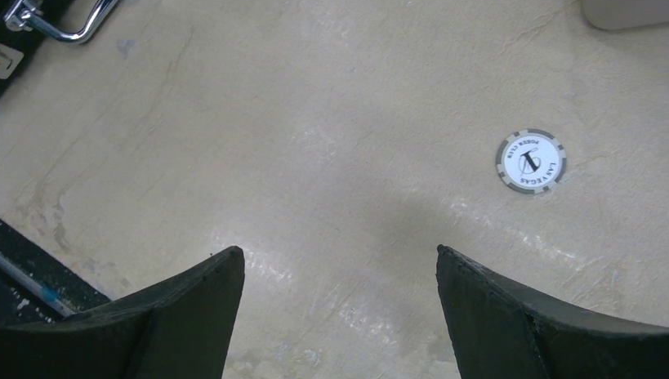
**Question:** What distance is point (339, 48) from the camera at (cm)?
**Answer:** The depth is 24.8 centimeters.

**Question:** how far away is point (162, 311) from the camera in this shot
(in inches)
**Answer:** Depth: 3.2 inches.

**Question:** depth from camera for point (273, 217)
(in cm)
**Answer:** Maybe 25.2 centimeters.

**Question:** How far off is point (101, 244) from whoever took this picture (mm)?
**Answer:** Around 283 millimeters.

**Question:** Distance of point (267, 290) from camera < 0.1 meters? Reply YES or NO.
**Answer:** NO

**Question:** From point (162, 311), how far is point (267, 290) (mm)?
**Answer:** About 175 millimeters apart.

